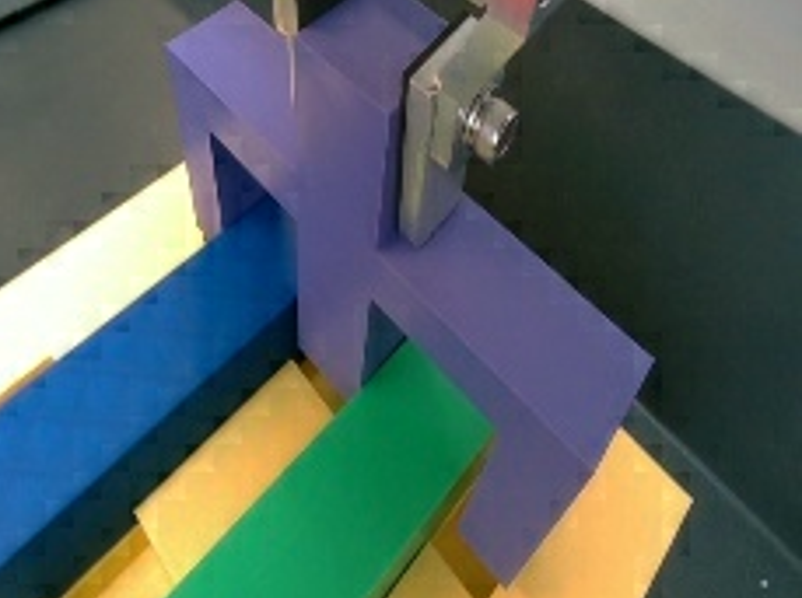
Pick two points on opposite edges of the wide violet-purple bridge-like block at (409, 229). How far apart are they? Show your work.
Physical span ≈ 15.6 cm
Opposite edges: (225, 8), (599, 457)
Apparent span = √((599 - 225)² + (457 - 8)²) = 584 px
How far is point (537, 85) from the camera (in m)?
0.275
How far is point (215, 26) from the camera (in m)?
0.186
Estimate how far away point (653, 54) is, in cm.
23.1
